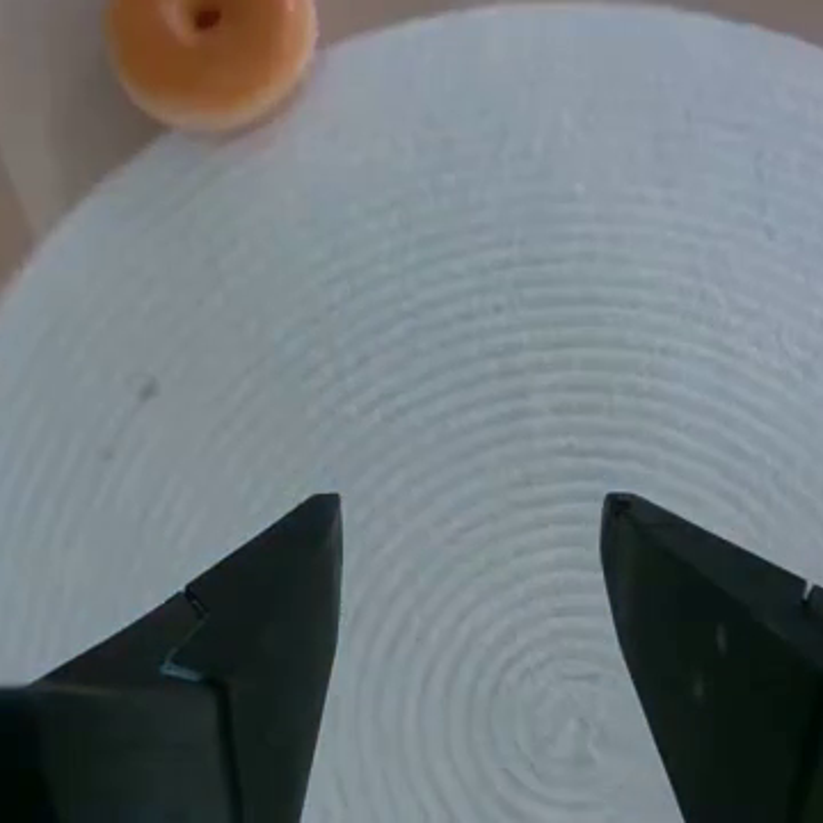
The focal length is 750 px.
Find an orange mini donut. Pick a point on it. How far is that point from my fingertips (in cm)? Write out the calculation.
Where the fingertips would meet: at (489, 534), depth ≈ 10.9 cm
Orange mini donut: at (209, 56), depth ≈ 17.2 cm
Forward = object depth - fingertip depth = 17.2 - 10.9 = 6.3 cm
Right of the fingertips ≈ -5.9 cm
Down from the fingertips ≈ -10.0 cm
Total distance = √(forward² + right² + down²) = √(6.3² + (-5.9)² + (-10.0)²) = 13.2 cm
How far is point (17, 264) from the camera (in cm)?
19.1
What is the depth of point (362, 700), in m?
0.192
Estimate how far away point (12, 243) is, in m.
0.191
